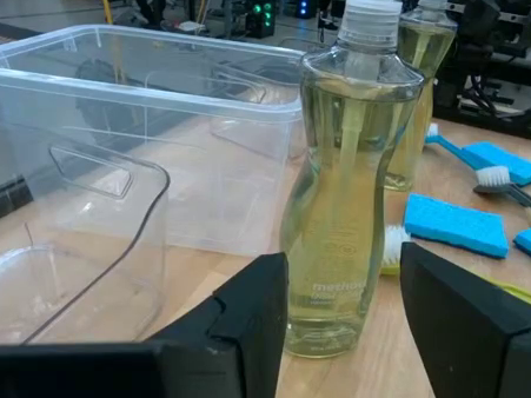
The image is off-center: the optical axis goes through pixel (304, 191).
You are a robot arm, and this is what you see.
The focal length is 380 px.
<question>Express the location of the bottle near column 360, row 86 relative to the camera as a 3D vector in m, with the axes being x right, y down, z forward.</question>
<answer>(0.025, -0.047, 0.171)</answer>
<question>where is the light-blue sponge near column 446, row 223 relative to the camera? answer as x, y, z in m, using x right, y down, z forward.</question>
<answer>(0.148, 0.033, 0.397)</answer>
